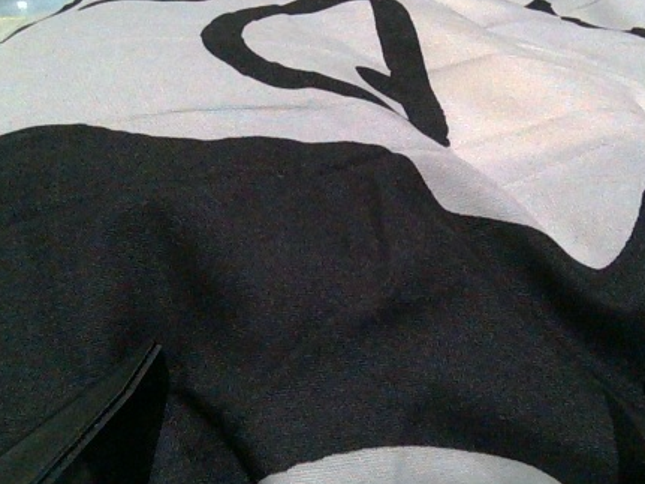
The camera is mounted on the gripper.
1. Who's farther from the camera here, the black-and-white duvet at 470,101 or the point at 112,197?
The black-and-white duvet at 470,101
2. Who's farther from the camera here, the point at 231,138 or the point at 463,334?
The point at 231,138
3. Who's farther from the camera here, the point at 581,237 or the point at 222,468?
The point at 581,237
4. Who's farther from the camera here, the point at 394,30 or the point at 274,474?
The point at 394,30
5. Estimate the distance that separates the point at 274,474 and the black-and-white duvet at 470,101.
About 14.1 cm
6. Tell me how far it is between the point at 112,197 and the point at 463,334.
About 8.0 cm
